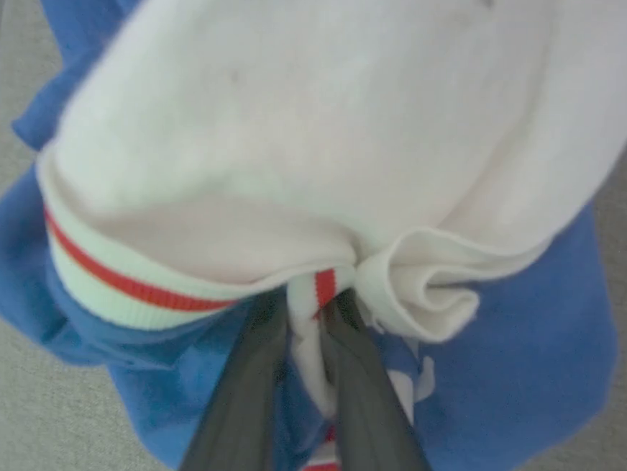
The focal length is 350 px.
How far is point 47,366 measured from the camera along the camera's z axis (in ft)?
0.45

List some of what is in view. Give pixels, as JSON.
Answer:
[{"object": "jersey T-shirt", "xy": [506, 350]}, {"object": "white sleeve", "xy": [326, 106]}]

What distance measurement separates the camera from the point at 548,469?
0.340 feet

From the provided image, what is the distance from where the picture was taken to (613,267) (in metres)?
0.10

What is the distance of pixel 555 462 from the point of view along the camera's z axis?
0.339ft

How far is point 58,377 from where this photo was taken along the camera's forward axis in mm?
136

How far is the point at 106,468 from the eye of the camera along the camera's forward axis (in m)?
0.13

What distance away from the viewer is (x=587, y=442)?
10.2cm
